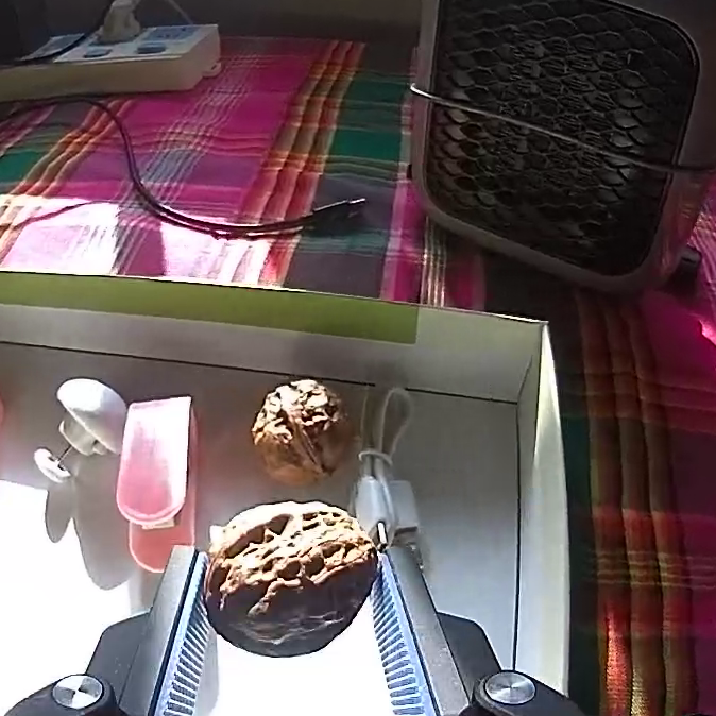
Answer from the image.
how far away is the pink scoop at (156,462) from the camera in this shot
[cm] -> 16.2 cm
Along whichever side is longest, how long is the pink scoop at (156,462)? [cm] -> 4.6 cm
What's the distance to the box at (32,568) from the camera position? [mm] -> 169 mm
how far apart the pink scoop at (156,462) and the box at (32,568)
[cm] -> 5.0 cm
